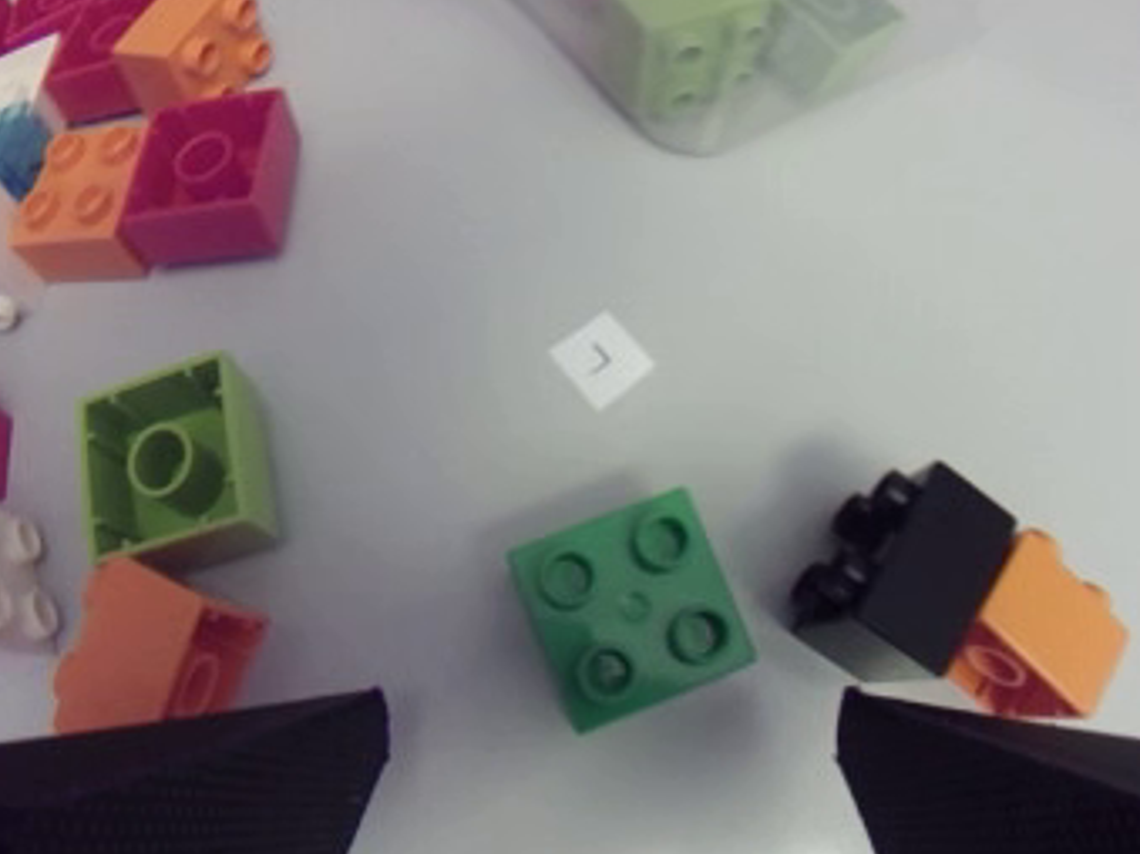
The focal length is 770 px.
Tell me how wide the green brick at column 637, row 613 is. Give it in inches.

1.2 in

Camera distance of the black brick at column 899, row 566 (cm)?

11.4 cm

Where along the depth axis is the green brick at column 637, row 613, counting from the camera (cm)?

11.9 cm

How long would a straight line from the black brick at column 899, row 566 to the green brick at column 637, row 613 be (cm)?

4.2 cm

